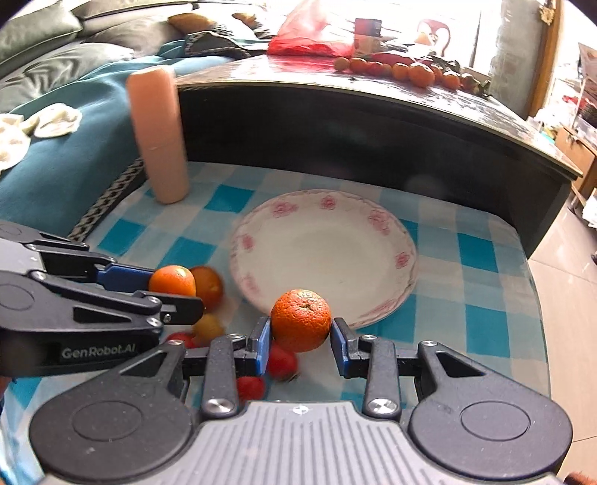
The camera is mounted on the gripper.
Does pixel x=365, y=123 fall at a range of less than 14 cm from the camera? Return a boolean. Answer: false
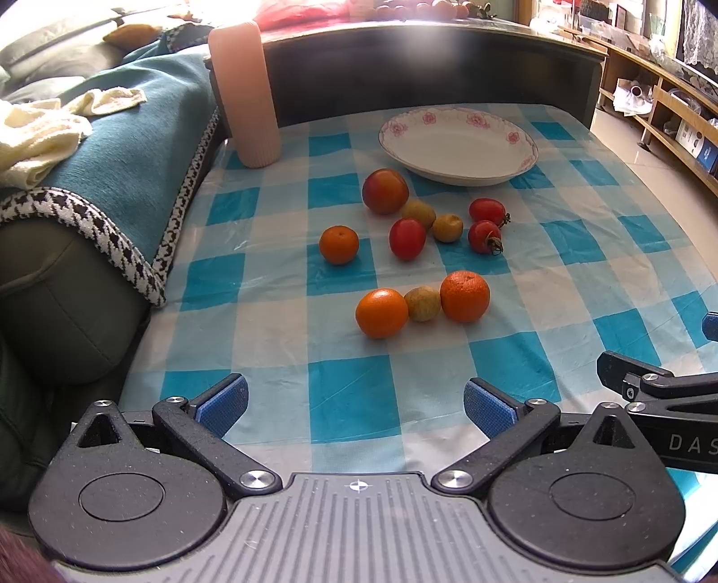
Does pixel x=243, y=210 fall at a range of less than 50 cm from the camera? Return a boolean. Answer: true
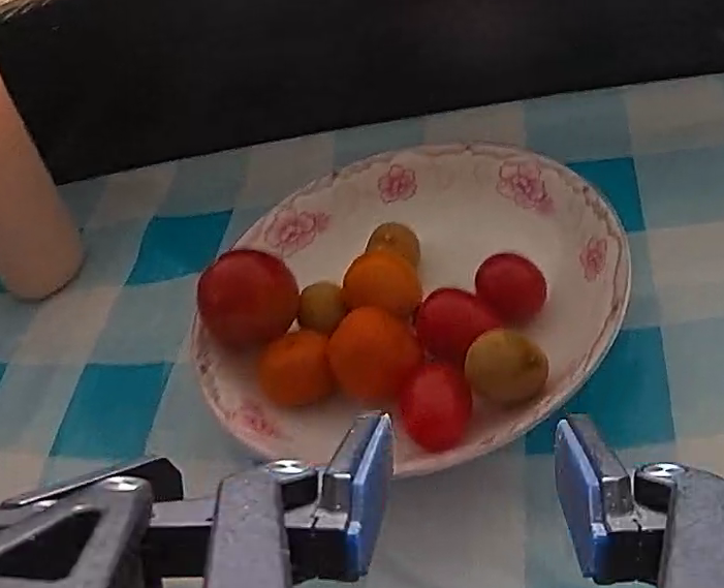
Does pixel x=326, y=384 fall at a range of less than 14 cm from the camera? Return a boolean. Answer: false
